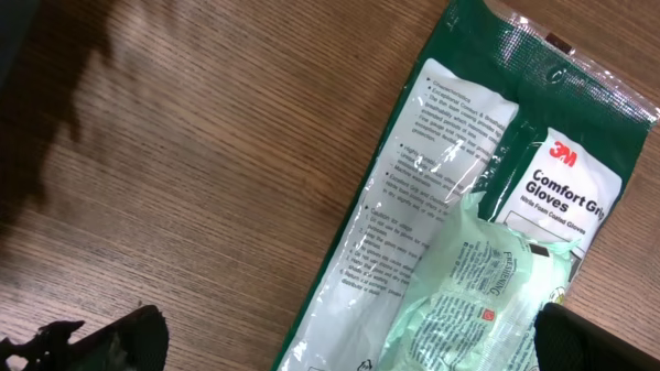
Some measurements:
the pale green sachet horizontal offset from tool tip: right by 6 cm
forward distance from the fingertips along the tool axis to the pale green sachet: 5 cm
